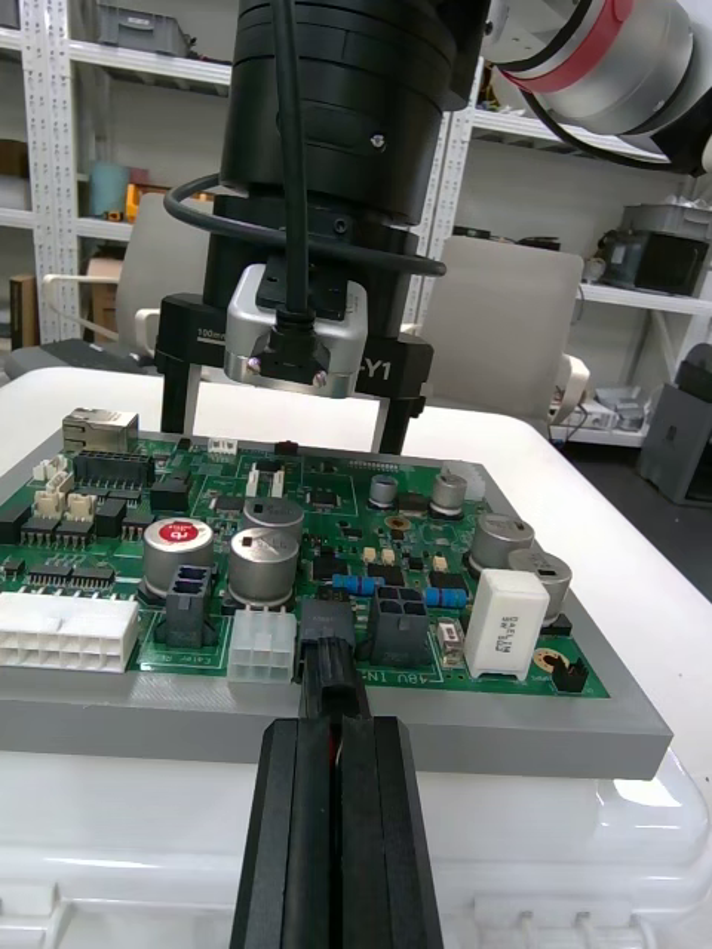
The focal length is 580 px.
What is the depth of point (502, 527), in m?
0.183
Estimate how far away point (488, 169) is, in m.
2.752
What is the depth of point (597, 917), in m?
0.149
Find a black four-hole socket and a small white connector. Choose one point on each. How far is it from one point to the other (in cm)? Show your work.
Black four-hole socket: at (398, 623), depth ≈ 13.6 cm
Small white connector: at (258, 648), depth ≈ 12.8 cm
Difference across the image ≈ 3.2 cm
Depth difference = 13.6 - 12.8 = 0.8 cm
Straight-line distance = sqrt(difference across the image^2 + depth difference^2) = sqrt(3.2^2 + 0.8^2) = 3.3 cm
